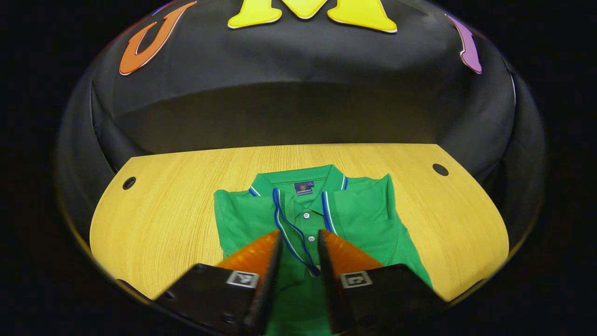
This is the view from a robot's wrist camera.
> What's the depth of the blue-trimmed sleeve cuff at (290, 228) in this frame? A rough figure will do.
7 in
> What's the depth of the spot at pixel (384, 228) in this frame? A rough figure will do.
7 in
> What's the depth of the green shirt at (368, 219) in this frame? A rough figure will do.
7 in
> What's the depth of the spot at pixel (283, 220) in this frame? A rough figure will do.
8 in
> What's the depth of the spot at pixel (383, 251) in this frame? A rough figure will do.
5 in
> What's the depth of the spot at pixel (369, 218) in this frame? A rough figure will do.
7 in
